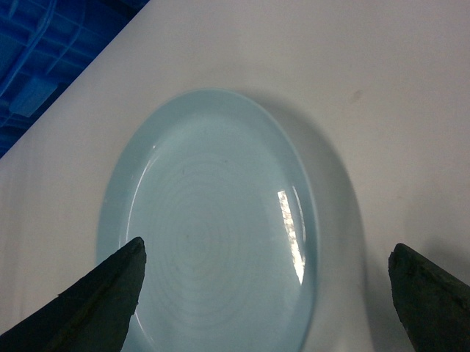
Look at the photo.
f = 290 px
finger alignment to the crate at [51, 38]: Left by 21.7 cm and up by 4.8 cm
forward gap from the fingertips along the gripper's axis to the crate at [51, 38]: 27.0 cm
